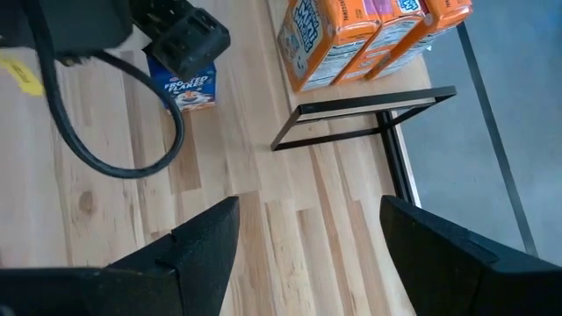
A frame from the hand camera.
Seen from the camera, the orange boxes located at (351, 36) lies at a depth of 22.7 cm.
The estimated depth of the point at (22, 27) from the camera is 13.3 cm.
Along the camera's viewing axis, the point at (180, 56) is 21.4 cm out.
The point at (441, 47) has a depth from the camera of 171.3 cm.
